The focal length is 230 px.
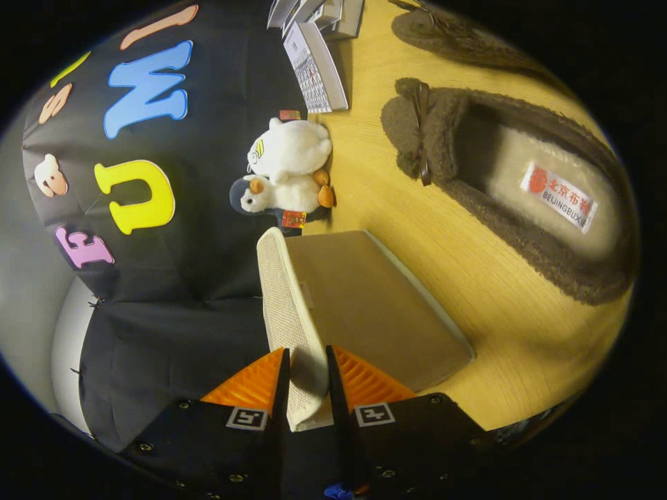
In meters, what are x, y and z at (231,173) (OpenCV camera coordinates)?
(-0.310, -0.276, 0.621)

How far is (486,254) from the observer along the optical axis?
0.18m

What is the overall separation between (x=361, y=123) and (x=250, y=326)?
0.90m

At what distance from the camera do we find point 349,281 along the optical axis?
233mm

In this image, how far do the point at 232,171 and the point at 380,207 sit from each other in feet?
1.67

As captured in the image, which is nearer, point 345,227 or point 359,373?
point 359,373

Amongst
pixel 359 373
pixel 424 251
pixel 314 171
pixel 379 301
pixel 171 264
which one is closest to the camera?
pixel 359 373

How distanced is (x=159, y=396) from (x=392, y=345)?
3.017ft

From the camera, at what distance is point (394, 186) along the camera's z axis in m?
0.30

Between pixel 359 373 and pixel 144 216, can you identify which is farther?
pixel 144 216

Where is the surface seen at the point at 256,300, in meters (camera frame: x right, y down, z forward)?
(-0.348, 0.265, 0.977)

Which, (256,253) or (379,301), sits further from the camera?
(256,253)

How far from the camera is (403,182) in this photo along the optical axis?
28.1 cm

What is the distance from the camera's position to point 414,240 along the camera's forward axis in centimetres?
28.3

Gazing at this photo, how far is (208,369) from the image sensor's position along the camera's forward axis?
0.65 meters

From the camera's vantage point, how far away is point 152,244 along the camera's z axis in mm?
675

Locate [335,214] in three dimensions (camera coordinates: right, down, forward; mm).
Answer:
(7, -91, 512)

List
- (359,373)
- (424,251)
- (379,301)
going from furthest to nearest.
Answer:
(424,251) > (379,301) > (359,373)

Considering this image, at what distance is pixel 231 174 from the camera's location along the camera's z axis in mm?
623

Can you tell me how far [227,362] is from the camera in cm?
70.4

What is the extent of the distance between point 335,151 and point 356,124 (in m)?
0.10

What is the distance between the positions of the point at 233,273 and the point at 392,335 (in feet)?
2.86

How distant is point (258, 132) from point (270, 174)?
240 mm
